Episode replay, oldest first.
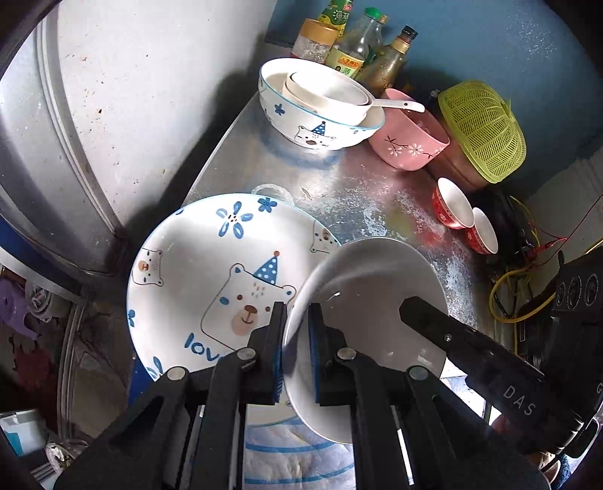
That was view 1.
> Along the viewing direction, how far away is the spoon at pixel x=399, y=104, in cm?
The spoon at pixel x=399, y=104 has a depth from the camera of 28.8 centimetres.
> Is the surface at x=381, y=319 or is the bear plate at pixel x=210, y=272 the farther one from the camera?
Between the surface at x=381, y=319 and the bear plate at pixel x=210, y=272, the more distant from the lens is the bear plate at pixel x=210, y=272.
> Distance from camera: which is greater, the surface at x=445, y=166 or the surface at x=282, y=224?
Measured from the camera, the farther of the surface at x=445, y=166 and the surface at x=282, y=224 is the surface at x=445, y=166.
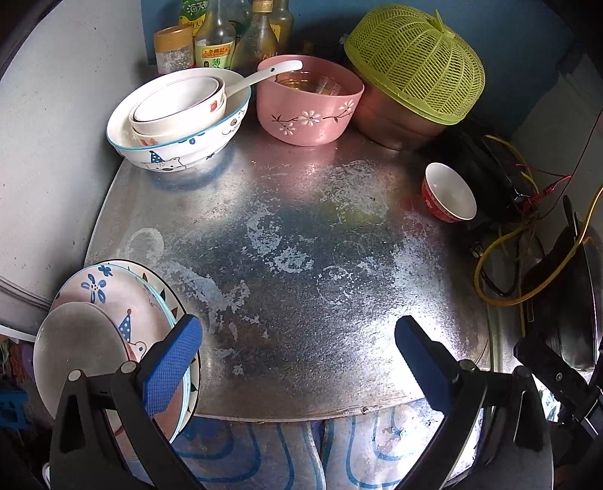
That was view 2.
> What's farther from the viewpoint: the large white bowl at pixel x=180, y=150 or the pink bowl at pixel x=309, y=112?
Measured from the camera, the farther of the large white bowl at pixel x=180, y=150 and the pink bowl at pixel x=309, y=112 is the pink bowl.
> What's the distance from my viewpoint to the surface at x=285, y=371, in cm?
The distance between the camera and the surface at x=285, y=371 comes out to 21.1 centimetres.
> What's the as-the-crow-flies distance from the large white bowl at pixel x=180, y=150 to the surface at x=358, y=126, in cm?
The real-world distance between the large white bowl at pixel x=180, y=150 and the surface at x=358, y=126 is approximately 30.1 centimetres.
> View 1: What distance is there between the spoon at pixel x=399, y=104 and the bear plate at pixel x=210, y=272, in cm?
Taking depth into account, the spoon at pixel x=399, y=104 and the bear plate at pixel x=210, y=272 are 35.4 centimetres apart.
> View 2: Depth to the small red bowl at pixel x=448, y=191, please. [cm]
The distance between the lens and the small red bowl at pixel x=448, y=191 is 32.7 centimetres.
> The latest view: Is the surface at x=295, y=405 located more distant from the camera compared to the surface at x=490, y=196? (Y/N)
N
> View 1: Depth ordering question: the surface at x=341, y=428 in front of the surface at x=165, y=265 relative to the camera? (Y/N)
Y
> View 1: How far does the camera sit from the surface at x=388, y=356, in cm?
The range from the camera to the surface at x=388, y=356 is 14.0 centimetres.
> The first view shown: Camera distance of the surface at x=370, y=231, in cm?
The camera is separated from the surface at x=370, y=231 by 31.0 centimetres.
